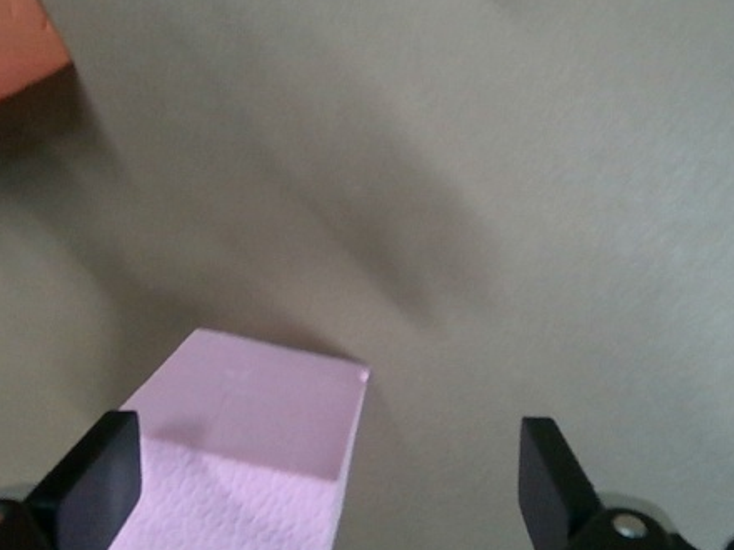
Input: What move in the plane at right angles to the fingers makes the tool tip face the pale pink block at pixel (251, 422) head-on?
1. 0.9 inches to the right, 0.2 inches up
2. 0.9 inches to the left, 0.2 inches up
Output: 2.
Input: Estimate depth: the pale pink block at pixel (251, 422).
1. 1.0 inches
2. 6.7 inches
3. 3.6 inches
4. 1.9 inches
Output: 2.
